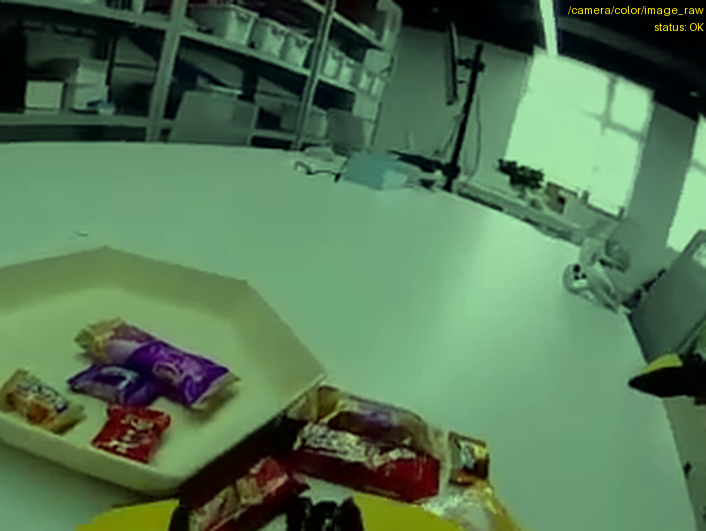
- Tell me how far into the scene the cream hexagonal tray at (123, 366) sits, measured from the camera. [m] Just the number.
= 0.21
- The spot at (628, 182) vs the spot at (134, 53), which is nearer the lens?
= spot at (134, 53)
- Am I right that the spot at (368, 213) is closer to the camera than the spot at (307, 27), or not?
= yep
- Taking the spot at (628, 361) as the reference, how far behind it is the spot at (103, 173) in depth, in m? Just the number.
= 0.12
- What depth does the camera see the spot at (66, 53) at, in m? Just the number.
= 2.07
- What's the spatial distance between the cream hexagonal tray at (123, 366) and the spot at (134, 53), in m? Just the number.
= 2.92
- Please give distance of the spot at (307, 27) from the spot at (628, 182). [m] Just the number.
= 3.91
